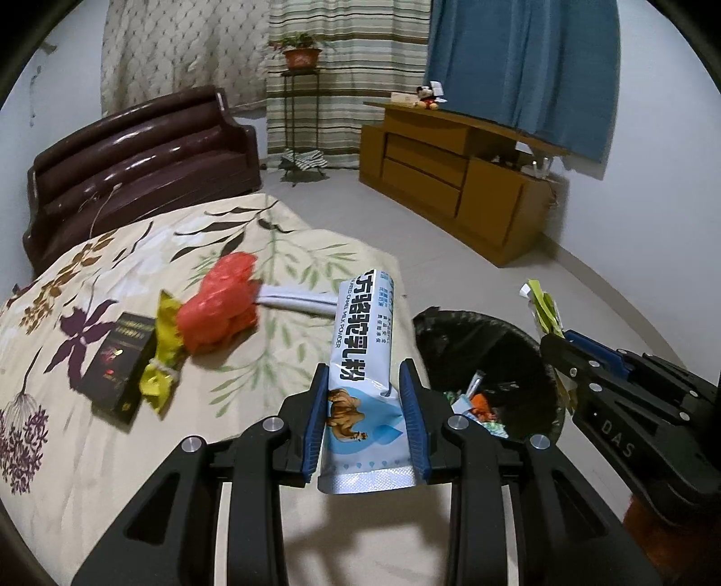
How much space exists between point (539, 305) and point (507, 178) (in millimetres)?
1203

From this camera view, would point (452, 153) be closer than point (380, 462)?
No

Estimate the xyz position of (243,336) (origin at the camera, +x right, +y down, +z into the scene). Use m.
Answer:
(-0.095, 0.026, 0.201)

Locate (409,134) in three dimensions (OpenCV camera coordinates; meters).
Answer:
(0.267, -1.001, 1.411)

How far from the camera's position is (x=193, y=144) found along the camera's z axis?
5.331ft

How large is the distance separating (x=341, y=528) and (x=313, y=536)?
16 mm

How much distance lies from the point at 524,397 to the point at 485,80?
1.95 meters

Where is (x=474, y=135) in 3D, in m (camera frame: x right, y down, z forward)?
(0.541, -0.830, 1.111)

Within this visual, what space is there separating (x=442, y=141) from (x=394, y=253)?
67.2cm

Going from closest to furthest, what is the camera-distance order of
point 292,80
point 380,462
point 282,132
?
point 380,462
point 292,80
point 282,132

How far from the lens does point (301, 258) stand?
0.903 feet

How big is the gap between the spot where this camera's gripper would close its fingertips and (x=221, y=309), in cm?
11.7

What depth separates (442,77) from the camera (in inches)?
57.51

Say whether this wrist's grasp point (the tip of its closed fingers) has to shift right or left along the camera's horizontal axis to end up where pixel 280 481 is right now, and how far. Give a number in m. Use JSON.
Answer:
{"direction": "left", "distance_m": 0.023}

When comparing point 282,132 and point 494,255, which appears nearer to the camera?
point 494,255

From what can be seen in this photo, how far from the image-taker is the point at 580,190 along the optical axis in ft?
3.79

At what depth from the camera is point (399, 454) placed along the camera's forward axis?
0.281 feet

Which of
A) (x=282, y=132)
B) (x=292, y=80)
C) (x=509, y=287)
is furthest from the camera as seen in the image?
(x=282, y=132)

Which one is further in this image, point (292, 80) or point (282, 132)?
point (282, 132)

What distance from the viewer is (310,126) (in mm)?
1940

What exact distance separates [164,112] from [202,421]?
8.341 feet

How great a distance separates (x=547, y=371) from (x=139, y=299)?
500 mm

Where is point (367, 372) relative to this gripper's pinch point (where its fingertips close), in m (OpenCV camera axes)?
(0.001, -0.007, -0.021)

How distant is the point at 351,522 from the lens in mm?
113

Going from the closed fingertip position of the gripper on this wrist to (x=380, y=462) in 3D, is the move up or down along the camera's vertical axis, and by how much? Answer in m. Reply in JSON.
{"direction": "down", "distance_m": 0.020}

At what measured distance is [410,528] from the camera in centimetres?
11.2

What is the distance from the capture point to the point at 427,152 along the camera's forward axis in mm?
1400
